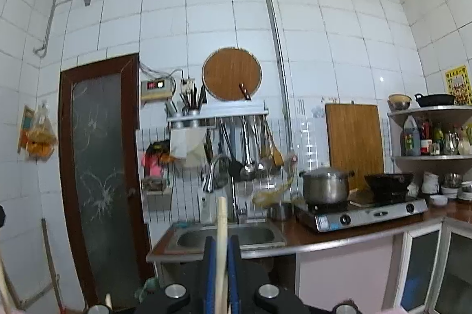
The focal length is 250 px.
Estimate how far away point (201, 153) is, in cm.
139.2
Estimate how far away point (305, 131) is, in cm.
149.2
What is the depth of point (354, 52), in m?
1.468
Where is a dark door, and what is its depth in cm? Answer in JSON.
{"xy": [97, 174], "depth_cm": 155.6}
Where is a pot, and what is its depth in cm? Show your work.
Pixel: (324, 187)
Edges: (326, 166), (326, 205)
Size in pixels = 205 - 166 = 39 px
Real size ≈ 18.4 cm
Depth = focal length · real size / size in pixels = 250 · 18.4 / 39 = 117.9 cm
